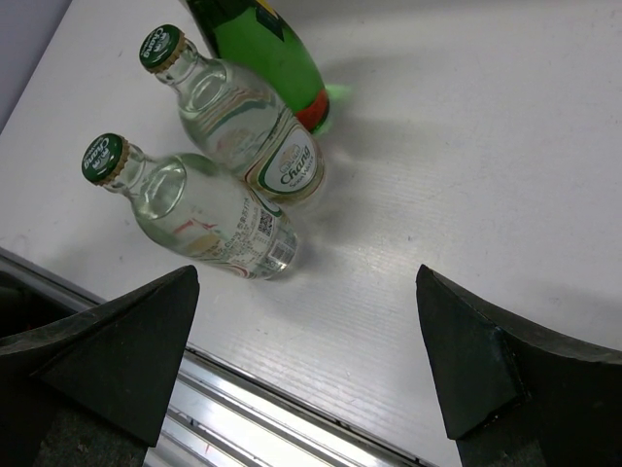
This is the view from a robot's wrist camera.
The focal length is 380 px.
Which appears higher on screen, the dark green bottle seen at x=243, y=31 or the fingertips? The dark green bottle seen at x=243, y=31
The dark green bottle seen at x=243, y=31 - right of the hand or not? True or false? False
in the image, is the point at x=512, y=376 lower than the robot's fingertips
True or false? True
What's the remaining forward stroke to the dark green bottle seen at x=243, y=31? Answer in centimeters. 18.3 cm
